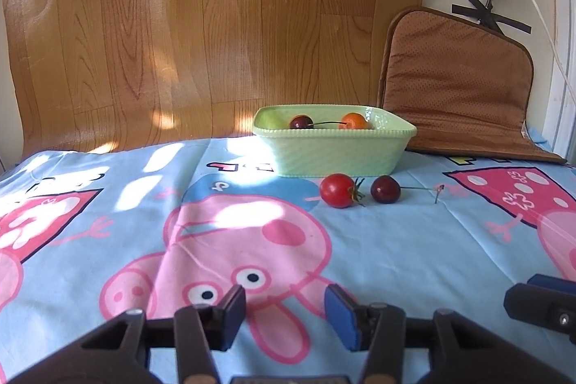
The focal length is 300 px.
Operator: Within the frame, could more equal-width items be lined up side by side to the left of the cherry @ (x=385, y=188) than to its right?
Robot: yes
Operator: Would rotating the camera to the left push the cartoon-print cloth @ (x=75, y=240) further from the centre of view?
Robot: no
